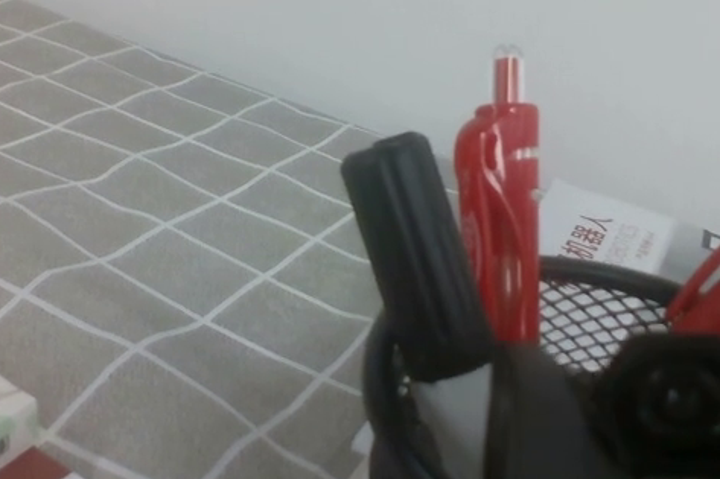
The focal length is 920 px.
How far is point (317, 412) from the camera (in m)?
0.286
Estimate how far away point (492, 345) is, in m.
0.144
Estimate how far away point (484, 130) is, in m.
0.166
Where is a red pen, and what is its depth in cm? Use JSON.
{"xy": [496, 146], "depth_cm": 16.4}
